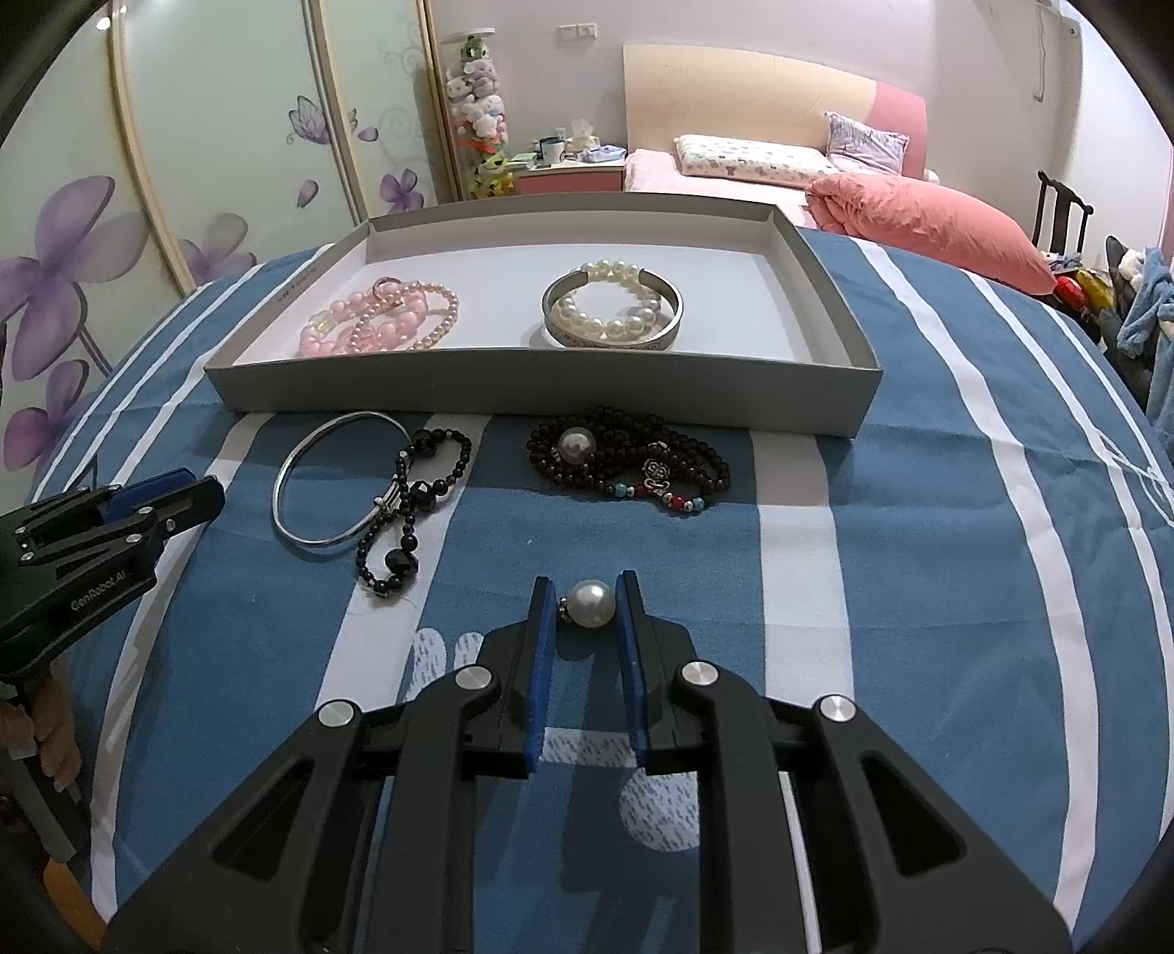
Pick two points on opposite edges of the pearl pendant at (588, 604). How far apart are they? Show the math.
True size: about 1.3 cm
Edges: (577, 623), (603, 582)
Size in the image = sqrt((603 - 577)^2 + (623 - 582)^2) = 49 px
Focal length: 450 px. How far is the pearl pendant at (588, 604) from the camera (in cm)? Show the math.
Distance = focal length * true size / size in the image = 450 * 1.3 / 49 = 11.9 cm
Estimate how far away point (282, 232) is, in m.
0.932
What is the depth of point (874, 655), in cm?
10.7
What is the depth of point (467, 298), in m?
0.246
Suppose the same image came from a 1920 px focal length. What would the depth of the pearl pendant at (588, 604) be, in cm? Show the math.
Distance = focal length * true size / size in the image = 1920 * 1.3 / 49 = 50.9 cm
